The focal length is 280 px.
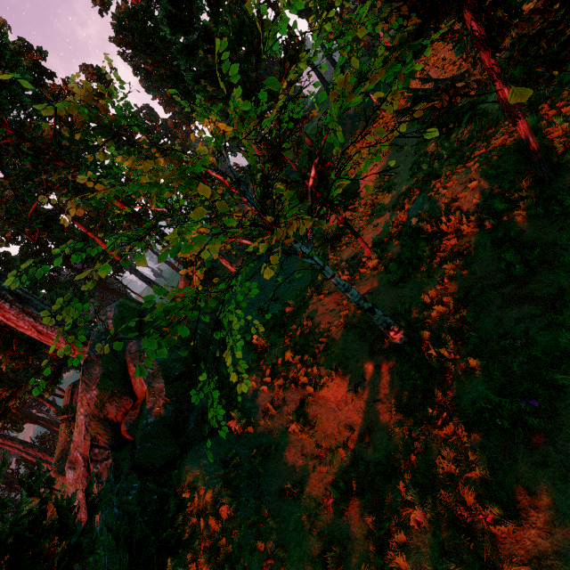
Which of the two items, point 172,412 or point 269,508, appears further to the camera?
point 172,412

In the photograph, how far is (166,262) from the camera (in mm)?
54000

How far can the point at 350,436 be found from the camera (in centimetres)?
642

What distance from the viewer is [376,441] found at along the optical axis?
5.89 metres

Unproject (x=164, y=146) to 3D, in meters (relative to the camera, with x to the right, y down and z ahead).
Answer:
(-1.75, -2.01, 4.13)

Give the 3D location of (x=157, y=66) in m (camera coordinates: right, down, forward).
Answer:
(-16.37, -28.00, 36.50)

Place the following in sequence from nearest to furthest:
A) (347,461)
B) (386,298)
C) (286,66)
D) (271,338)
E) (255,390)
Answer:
(347,461)
(386,298)
(255,390)
(271,338)
(286,66)

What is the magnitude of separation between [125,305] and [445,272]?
12.0 metres

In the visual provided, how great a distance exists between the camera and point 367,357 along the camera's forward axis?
736 cm

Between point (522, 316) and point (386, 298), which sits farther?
point (386, 298)

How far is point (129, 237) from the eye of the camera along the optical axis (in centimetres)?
393

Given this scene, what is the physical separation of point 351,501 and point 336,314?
537cm

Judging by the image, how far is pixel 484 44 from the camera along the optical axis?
15.3 feet

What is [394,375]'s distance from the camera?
6473 millimetres

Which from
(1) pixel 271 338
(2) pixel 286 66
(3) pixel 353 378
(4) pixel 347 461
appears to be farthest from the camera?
(2) pixel 286 66

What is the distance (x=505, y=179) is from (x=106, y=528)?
9.63m

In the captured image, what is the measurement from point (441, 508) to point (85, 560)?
4305mm

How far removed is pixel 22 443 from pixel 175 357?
94.0ft

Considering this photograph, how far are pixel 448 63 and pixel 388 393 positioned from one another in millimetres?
21505

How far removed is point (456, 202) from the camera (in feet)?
25.6

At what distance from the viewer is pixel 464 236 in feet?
23.1

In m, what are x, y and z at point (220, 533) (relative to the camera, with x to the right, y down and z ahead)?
(-1.40, 5.41, 6.19)

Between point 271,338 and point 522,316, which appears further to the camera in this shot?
point 271,338
